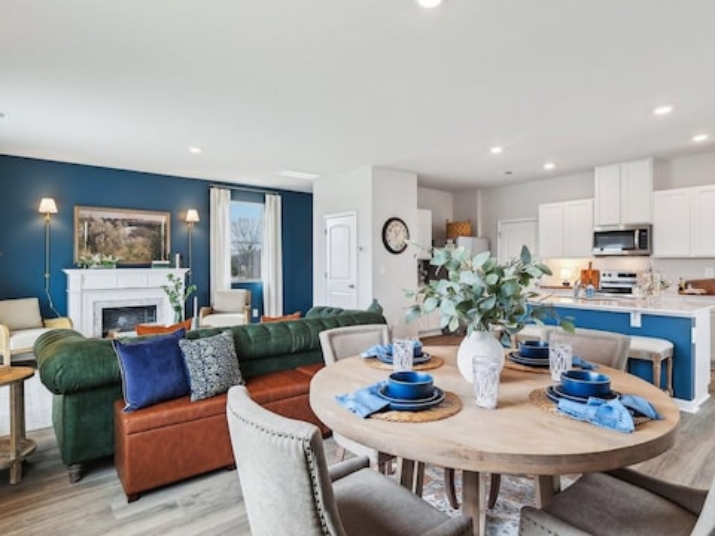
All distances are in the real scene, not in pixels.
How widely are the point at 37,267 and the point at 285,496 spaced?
651cm

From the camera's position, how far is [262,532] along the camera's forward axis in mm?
1130

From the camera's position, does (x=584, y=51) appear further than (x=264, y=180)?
No

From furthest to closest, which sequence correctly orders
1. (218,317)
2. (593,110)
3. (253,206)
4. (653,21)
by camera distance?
(253,206) > (218,317) > (593,110) > (653,21)

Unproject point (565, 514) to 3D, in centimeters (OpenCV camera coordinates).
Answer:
(64, 75, 133)

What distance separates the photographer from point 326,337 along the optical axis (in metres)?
2.49

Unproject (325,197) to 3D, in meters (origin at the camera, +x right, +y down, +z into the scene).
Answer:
(-0.50, -1.14, 7.21)

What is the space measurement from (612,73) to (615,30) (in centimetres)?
66

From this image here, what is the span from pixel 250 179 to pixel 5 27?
4.71 m

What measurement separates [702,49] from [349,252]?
4775 mm

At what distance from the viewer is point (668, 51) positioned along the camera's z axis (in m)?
2.71

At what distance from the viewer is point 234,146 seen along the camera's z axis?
5.24m

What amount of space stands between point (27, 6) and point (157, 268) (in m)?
4.89

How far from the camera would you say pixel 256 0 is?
2329 mm

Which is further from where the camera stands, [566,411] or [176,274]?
[176,274]

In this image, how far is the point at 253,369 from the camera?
3166mm

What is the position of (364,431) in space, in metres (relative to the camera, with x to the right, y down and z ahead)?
(0.02, 0.47, 1.29)

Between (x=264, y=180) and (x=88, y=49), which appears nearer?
(x=88, y=49)

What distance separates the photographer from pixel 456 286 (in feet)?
5.43

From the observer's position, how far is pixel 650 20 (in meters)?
2.37

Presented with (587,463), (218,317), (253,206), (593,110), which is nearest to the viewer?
(587,463)

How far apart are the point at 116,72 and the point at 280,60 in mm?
1194

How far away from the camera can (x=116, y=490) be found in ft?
8.29
